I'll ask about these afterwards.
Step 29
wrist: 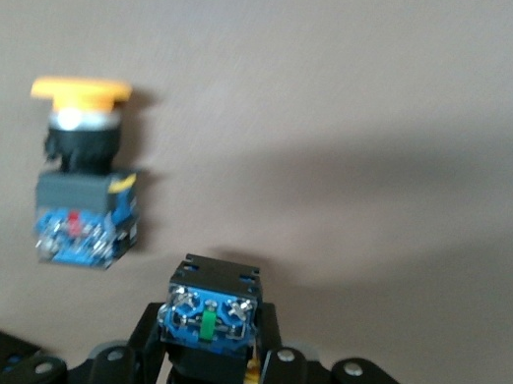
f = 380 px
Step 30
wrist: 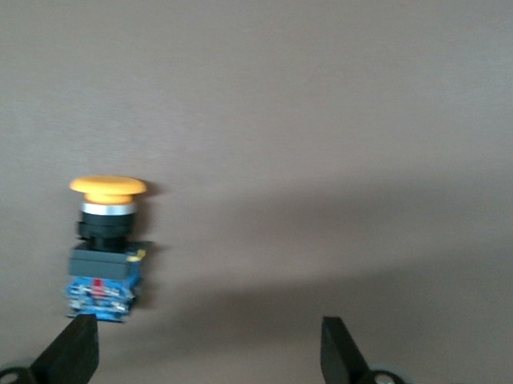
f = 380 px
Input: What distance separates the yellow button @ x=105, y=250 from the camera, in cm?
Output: 20.6
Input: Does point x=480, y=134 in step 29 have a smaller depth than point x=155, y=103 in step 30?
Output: Yes
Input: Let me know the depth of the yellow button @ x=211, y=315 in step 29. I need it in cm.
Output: 13.7
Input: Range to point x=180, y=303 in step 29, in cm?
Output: 13.8
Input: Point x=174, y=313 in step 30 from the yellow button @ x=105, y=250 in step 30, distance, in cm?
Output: 6.3
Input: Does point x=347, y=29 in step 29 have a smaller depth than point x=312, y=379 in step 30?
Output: Yes
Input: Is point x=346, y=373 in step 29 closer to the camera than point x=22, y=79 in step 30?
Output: Yes
